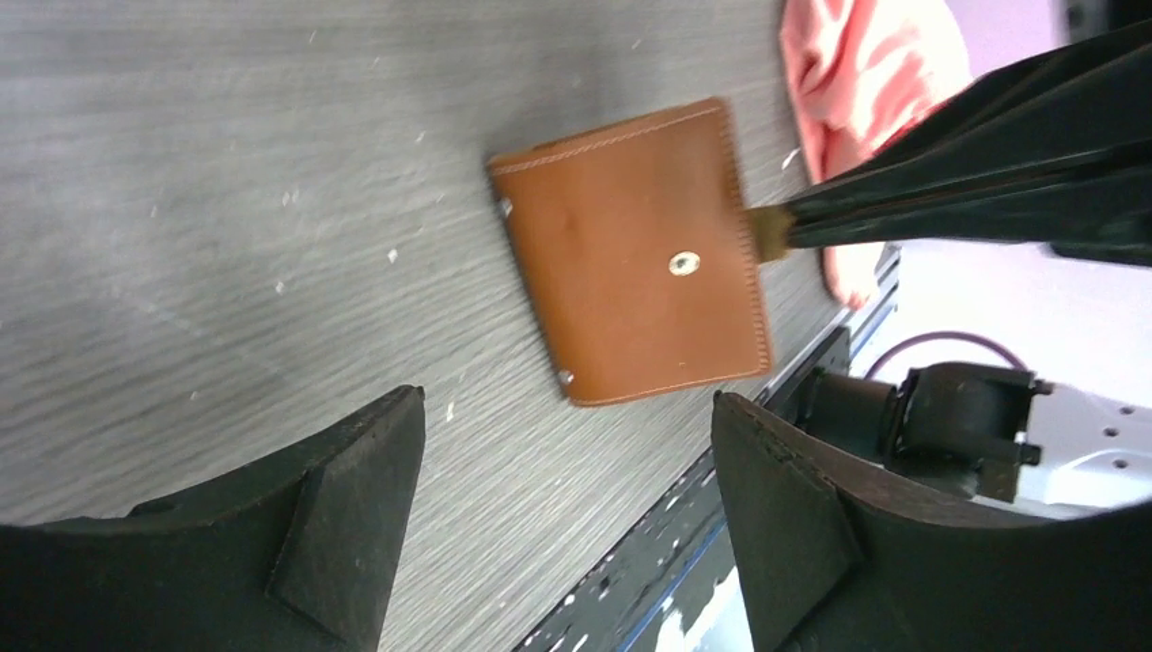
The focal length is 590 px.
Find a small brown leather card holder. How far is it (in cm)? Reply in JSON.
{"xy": [621, 196], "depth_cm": 19.4}
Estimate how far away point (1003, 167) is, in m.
0.135
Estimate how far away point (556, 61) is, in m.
0.216
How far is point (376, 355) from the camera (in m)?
0.177
